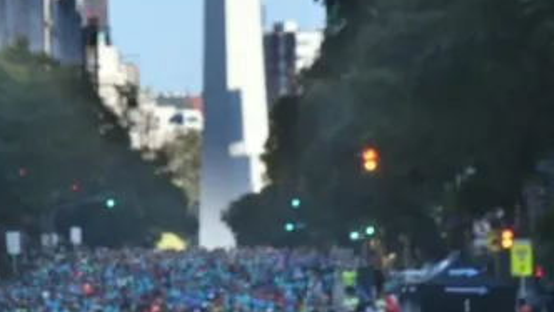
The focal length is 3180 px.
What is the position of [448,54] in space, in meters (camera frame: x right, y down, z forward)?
(2.25, -1.34, 41.78)

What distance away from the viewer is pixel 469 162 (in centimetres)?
4959

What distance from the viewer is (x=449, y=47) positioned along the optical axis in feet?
136

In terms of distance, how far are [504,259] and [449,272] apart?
61.3 ft

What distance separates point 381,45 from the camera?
156 ft

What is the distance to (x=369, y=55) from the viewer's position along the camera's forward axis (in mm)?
52859

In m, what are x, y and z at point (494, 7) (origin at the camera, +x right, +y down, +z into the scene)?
(2.77, -1.89, 40.53)

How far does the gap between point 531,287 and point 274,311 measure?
29.2ft

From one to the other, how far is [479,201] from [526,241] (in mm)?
5149

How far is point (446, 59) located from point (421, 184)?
17.3 metres

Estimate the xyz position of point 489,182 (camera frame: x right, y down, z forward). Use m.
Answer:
(3.30, 0.41, 49.32)

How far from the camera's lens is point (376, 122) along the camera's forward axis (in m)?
53.6

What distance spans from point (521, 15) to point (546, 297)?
31.0 metres

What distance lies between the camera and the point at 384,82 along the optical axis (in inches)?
1962

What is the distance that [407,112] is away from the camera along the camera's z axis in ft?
152

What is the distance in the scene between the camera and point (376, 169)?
53.4 m

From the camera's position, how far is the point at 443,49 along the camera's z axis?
41.9 metres
